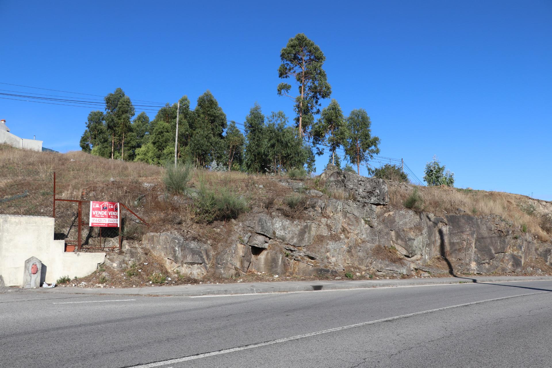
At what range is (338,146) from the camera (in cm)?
3662

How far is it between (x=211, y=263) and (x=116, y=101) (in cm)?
5659

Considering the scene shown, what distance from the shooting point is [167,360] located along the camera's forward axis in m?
5.18

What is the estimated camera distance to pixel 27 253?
1216 centimetres

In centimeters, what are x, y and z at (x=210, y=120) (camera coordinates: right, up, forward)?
(-836, 810, 4819)

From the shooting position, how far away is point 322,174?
70.8 feet

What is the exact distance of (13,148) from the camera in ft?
97.0

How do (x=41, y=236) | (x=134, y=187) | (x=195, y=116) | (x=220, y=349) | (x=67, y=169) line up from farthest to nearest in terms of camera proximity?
(x=195, y=116), (x=67, y=169), (x=134, y=187), (x=41, y=236), (x=220, y=349)

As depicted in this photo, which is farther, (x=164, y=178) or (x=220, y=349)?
(x=164, y=178)

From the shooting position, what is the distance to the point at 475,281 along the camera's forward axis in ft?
61.2

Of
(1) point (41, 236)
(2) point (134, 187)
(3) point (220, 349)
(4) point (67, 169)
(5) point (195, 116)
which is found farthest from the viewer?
(5) point (195, 116)

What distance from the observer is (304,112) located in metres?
36.4

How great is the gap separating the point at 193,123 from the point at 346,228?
32.9m

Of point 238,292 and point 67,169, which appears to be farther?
point 67,169

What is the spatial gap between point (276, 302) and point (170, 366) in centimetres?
560

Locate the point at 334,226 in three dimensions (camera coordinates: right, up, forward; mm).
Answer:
(2808, -2059, 18266)

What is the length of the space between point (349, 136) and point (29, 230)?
36.6 metres

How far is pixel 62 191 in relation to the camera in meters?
16.9

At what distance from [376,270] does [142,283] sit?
10662mm

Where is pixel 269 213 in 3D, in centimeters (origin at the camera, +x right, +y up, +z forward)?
(-28, -134, 1717)

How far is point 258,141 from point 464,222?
17585 millimetres

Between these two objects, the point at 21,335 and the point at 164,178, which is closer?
the point at 21,335

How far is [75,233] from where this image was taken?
14.6m
